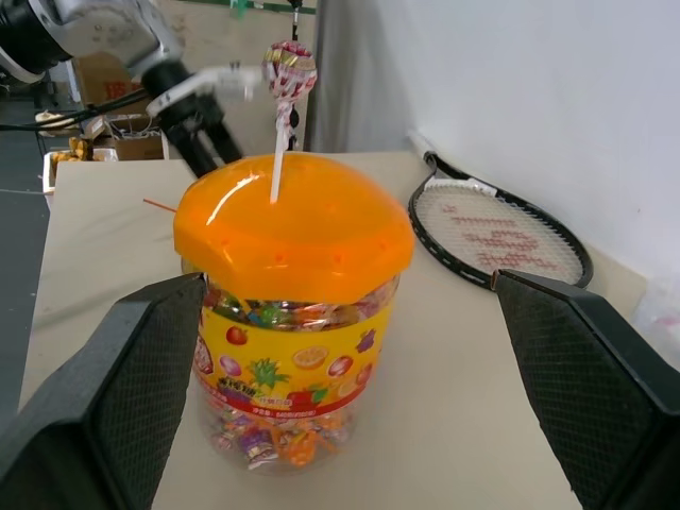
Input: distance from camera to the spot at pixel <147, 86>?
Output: From the look of it, the spot at pixel <147, 86> is 37.4 centimeters from the camera.
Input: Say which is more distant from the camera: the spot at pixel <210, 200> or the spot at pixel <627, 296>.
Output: From the camera's viewpoint, the farther of the spot at pixel <210, 200> and the spot at pixel <627, 296> is the spot at pixel <627, 296>.
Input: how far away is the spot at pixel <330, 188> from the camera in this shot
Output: The camera is separated from the spot at pixel <330, 188> by 25.4 centimeters.
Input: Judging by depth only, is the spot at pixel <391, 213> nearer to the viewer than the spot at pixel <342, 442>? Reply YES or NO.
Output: YES
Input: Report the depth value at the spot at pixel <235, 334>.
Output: From the lens, the spot at pixel <235, 334> is about 24.7 centimeters away.
